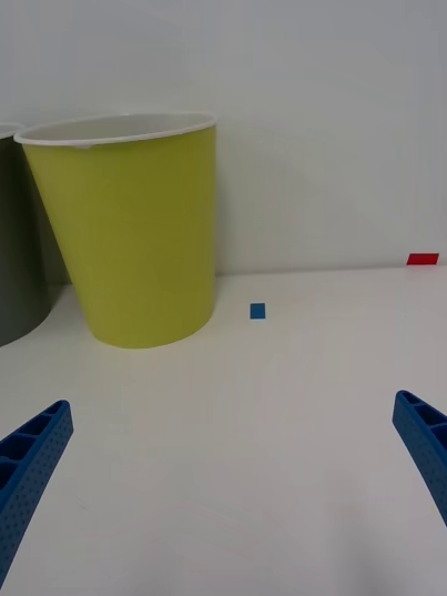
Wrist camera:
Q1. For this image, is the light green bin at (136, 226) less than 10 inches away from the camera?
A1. no

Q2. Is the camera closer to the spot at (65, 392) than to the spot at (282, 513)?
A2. no

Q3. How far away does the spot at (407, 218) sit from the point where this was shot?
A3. About 23.9 inches.

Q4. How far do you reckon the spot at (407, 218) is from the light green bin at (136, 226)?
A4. Approximately 15.6 inches.

